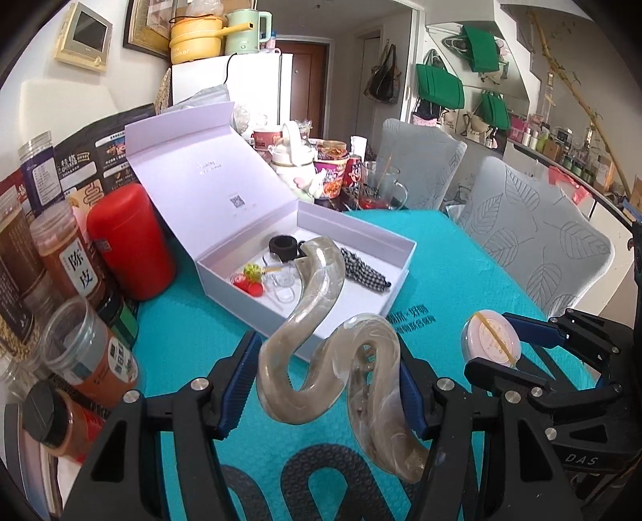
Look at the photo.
Pixel (279, 133) is at a depth of 44.4 cm.
Relative to the camera, pixel (222, 411) sits at a depth of 6.5 cm.
Pixel (145, 392) is at a depth of 19.8 cm.
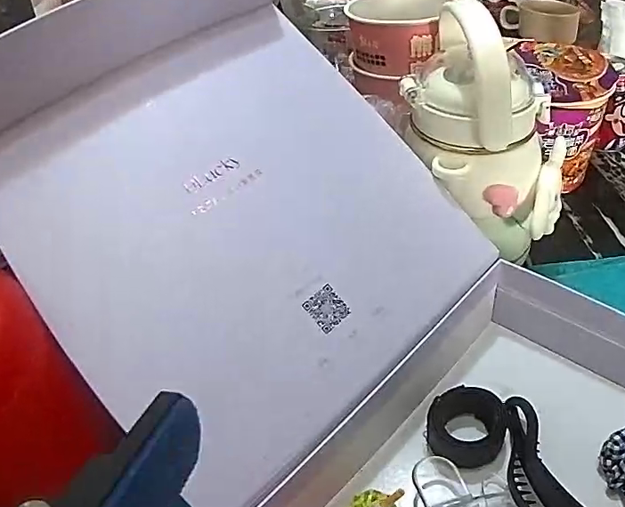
Pixel (265, 404) is at a depth of 24.0 cm.
Relative to the camera, pixel (259, 63) sits at a depth of 31.1 cm.
Pixel (418, 468) is at a depth of 27.8 cm.
